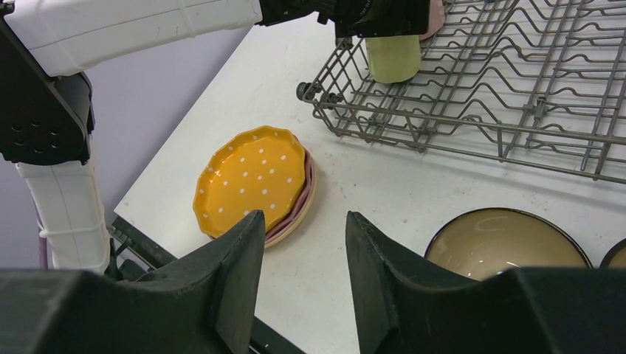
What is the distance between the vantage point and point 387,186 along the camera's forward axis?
44.3cm

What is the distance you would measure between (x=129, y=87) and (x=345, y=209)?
57.4cm

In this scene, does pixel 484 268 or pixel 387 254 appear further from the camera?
pixel 484 268

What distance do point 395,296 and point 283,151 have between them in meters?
0.439

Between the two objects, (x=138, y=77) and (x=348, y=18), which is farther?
(x=138, y=77)

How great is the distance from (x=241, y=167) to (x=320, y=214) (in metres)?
0.153

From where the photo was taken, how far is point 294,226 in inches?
17.63

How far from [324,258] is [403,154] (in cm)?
18.4

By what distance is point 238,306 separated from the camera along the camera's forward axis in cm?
9.2

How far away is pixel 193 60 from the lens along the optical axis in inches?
31.85

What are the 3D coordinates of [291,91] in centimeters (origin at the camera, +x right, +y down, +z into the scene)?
(-4.0, -17.5, 65.8)

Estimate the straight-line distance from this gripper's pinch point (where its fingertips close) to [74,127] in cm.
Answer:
23.6

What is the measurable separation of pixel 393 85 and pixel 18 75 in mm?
470

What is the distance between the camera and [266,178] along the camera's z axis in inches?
19.05

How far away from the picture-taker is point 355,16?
1.016ft

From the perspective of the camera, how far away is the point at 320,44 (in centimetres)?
69.7

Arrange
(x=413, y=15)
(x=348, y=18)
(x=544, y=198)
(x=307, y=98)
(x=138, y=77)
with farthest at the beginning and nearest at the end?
(x=138, y=77) → (x=307, y=98) → (x=413, y=15) → (x=544, y=198) → (x=348, y=18)

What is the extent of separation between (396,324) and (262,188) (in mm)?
424

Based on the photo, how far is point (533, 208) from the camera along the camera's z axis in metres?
0.349

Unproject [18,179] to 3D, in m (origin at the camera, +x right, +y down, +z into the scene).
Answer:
(-0.553, 0.006, 0.597)

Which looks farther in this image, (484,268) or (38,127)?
(484,268)

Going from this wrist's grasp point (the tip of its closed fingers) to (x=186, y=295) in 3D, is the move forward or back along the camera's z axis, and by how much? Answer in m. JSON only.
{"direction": "back", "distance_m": 0.096}

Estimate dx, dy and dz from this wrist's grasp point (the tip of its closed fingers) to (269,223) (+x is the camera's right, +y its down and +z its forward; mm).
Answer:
(-51, 44, 275)

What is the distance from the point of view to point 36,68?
0.766 ft

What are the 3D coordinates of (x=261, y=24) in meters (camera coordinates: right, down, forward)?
(-0.043, -0.134, 0.281)

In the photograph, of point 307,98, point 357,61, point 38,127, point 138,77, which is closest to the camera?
point 38,127

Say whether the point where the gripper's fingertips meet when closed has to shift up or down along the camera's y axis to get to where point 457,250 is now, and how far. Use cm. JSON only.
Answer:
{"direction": "down", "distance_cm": 5.6}
